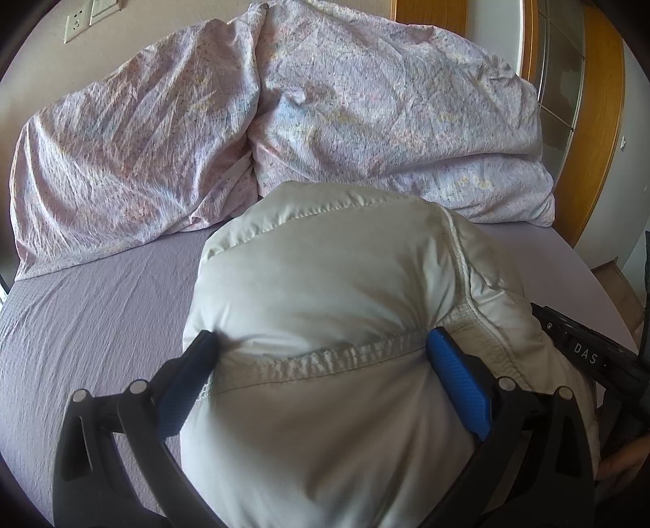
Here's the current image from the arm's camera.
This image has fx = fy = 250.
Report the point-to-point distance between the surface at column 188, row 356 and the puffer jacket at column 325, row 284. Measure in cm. 6.8cm
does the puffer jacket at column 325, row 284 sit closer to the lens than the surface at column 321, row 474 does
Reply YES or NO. NO
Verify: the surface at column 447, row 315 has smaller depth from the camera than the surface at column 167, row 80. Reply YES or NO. YES
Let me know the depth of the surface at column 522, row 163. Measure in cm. 31.3cm
